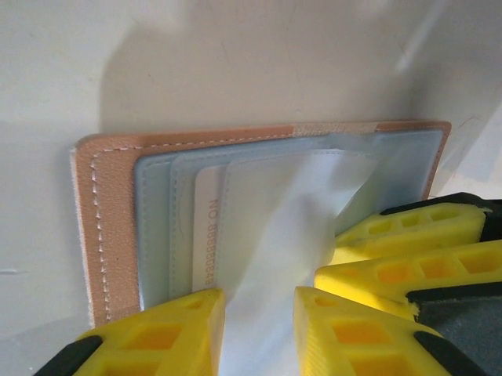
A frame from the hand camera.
how far the white VIP credit card seen at (209,178) from gripper fingers
[1] 1.9 cm
[2] 4.2 cm
2
